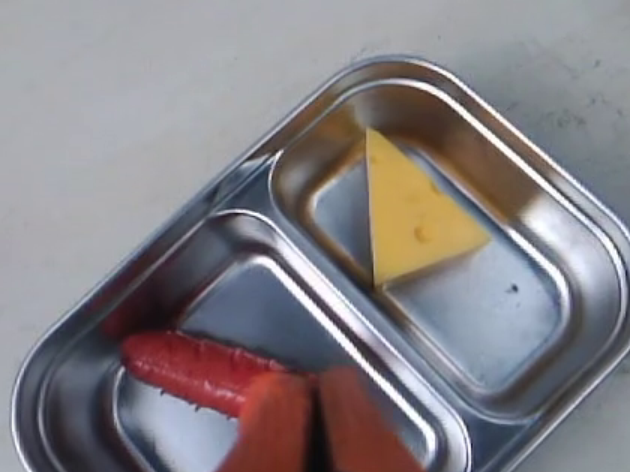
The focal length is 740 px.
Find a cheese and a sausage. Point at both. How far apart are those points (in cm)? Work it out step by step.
Cheese: at (420, 227), depth ≈ 29.7 cm
Sausage: at (210, 375), depth ≈ 29.9 cm
Difference across the image ≈ 10.4 cm
Depth difference = 29.9 - 29.7 = 0.2 cm
Straight-line distance = sqrt(difference across the image^2 + depth difference^2) = sqrt(10.4^2 + 0.2^2) = 10.4 cm
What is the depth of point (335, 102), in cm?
29.6
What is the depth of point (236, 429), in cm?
31.9
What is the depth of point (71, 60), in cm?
36.9
